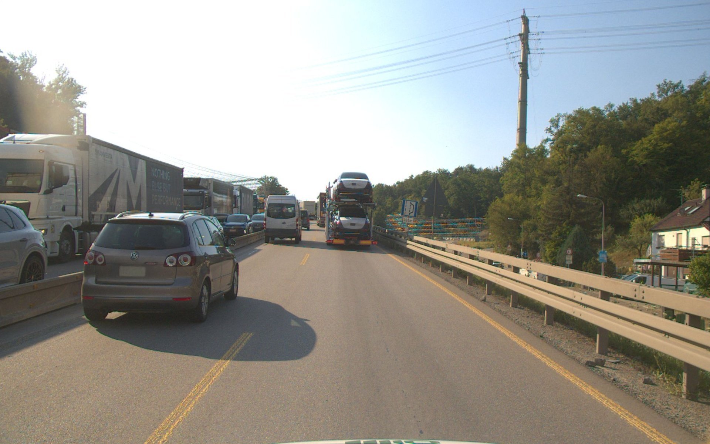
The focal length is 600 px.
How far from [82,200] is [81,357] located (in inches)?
583

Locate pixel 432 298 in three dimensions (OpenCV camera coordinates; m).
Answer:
(1.46, 1.54, 12.07)

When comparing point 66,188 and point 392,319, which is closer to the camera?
point 392,319

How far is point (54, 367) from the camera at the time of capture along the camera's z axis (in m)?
6.16

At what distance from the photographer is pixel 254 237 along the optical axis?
3435cm

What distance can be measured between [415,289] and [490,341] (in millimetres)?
5725

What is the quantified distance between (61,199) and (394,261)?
11497 mm

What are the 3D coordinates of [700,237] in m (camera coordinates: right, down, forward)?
(28.66, 1.55, 50.40)

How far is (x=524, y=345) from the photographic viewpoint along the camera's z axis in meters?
7.57

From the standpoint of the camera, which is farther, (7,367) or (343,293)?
(343,293)

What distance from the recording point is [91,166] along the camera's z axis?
20546 mm

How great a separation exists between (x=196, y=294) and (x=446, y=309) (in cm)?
453

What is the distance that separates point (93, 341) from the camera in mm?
7375

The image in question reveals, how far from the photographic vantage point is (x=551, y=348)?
7.41m

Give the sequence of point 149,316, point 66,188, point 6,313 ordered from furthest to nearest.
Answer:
point 66,188, point 6,313, point 149,316

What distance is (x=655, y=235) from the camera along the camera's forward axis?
5984 cm

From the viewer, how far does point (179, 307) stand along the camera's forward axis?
762 centimetres

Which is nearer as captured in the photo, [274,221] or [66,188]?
[66,188]

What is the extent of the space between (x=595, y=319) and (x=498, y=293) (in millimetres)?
6728

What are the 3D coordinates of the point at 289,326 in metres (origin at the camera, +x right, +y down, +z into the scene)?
(-1.02, 1.49, 8.59)

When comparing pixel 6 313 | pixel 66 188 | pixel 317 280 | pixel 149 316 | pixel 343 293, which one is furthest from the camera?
pixel 66 188

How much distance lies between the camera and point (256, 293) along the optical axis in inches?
485

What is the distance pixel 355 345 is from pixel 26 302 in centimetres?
500
